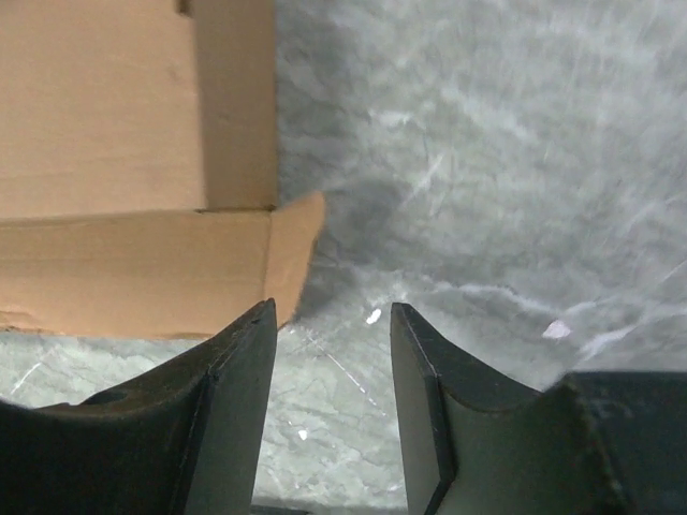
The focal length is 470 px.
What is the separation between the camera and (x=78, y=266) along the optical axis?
0.229 metres

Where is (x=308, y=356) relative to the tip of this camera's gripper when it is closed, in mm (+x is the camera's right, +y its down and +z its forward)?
(-13, 28, 65)

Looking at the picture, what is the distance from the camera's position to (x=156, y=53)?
0.485ft

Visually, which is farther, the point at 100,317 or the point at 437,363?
the point at 100,317

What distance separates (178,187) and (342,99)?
8.2cm

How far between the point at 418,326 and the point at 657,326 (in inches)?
4.66

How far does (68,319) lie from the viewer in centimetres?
22.4

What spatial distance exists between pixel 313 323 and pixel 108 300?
98 mm

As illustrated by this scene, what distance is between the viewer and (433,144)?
0.189 metres

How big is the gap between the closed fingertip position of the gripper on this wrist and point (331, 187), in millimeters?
72

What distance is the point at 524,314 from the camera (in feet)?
0.616

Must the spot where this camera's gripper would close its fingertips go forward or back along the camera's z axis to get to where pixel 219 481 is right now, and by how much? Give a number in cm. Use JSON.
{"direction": "back", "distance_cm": 6.6}

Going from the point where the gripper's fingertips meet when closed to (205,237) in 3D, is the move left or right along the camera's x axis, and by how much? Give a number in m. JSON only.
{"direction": "left", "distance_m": 0.060}

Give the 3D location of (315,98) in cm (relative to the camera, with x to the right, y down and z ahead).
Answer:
(-1.2, -6.8, 20.0)

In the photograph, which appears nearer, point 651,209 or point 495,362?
point 651,209

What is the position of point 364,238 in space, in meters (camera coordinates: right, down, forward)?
(0.009, -0.008, 0.201)

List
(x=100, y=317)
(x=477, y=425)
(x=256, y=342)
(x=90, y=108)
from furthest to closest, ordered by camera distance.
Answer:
(x=100, y=317) > (x=90, y=108) > (x=256, y=342) > (x=477, y=425)

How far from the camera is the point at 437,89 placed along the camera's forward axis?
186 mm

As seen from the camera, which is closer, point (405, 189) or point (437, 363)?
point (437, 363)

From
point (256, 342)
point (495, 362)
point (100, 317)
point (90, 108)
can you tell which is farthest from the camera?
point (100, 317)

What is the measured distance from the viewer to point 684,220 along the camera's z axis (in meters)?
0.169

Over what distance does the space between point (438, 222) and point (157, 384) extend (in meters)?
0.137

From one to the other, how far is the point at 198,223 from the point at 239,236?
2.3 cm

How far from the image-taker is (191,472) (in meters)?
0.069

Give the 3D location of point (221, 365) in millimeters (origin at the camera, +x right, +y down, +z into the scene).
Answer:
(-24, 21, 92)

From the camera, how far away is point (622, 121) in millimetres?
170

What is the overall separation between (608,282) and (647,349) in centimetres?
3.0
